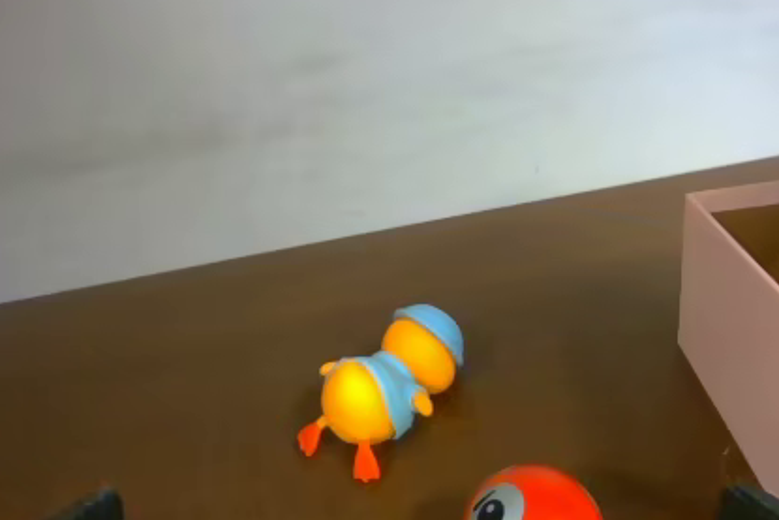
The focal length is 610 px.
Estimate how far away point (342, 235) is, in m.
0.632
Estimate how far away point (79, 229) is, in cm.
60.7
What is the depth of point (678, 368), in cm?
37.0
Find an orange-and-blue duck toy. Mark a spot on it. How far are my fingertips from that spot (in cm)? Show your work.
Where the fingertips would meet: pixel (422, 519), depth ≈ 9.5 cm
Orange-and-blue duck toy: pixel (378, 387), depth ≈ 33.5 cm
Forward = object depth - fingertip depth = 33.5 - 9.5 = 24.0 cm
Right of the fingertips ≈ -2.7 cm
Down from the fingertips ≈ 1.2 cm
Total distance = √(forward² + right² + down²) = √(24.0² + (-2.7)² + 1.2²) = 24.2 cm
